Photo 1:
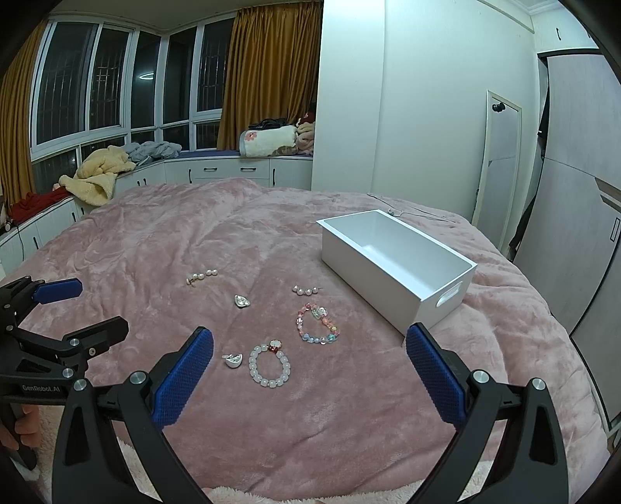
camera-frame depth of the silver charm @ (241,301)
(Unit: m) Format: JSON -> {"estimate_m": 0.400}
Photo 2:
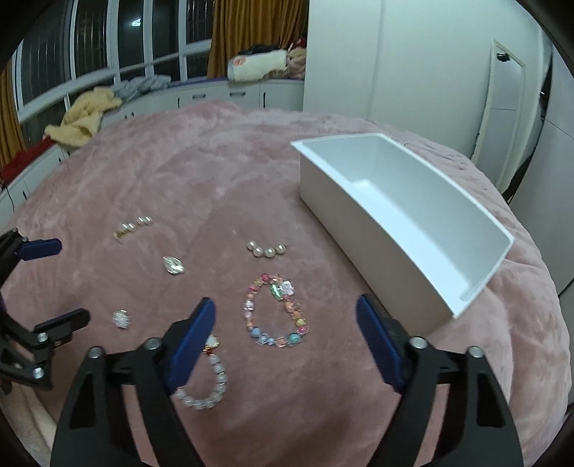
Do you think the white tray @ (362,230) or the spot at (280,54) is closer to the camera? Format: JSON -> {"estimate": "white tray @ (362,230)"}
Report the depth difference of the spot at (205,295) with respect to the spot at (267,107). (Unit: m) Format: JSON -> {"estimate_m": -1.218}
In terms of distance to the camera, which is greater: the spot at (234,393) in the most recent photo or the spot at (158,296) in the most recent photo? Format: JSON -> {"estimate": "spot at (158,296) in the most recent photo"}
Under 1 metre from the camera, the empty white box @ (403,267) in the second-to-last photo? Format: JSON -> {"estimate": true}
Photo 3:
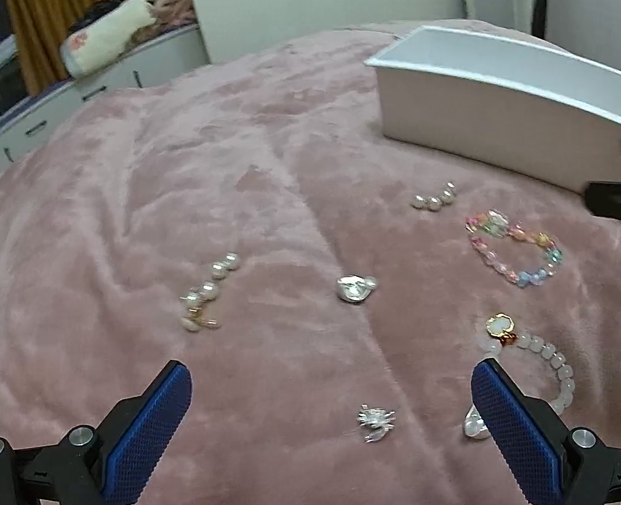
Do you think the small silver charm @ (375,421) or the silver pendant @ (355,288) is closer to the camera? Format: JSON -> {"estimate": "small silver charm"}
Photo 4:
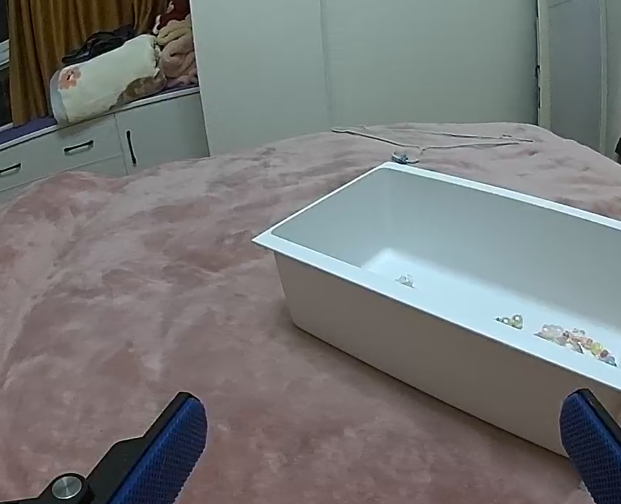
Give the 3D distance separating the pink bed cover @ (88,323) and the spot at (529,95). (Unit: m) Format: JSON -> {"estimate_m": 1.657}
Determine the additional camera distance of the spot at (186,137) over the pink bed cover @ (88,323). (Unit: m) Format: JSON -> {"estimate_m": 1.188}
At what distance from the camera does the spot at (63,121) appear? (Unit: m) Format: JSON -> {"estimate_m": 1.449}
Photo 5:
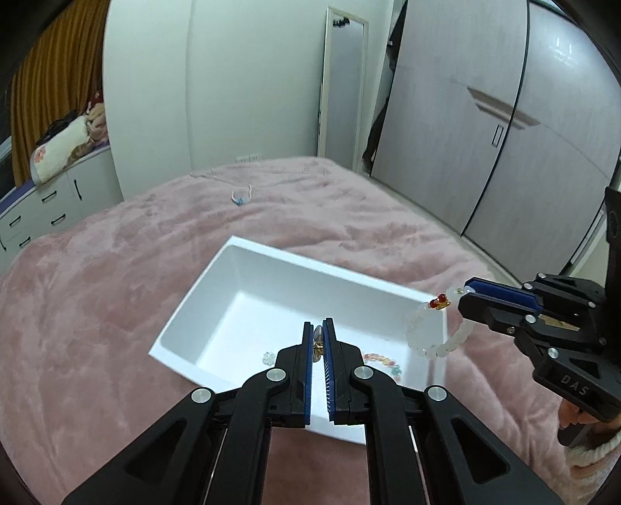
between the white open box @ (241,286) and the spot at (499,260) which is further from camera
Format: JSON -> {"estimate": "spot at (499,260)"}
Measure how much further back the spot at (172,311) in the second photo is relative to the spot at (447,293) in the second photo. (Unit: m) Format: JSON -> {"estimate_m": 0.079}
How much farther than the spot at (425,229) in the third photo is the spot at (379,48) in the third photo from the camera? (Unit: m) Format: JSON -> {"estimate_m": 0.303}
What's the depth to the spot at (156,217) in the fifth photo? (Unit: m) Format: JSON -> {"estimate_m": 0.449}
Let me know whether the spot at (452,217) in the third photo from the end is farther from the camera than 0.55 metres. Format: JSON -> {"estimate": false}
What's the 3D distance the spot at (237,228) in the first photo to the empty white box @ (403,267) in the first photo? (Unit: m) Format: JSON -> {"estimate_m": 0.428}
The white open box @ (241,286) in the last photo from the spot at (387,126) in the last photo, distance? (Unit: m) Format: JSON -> {"estimate_m": 1.743}
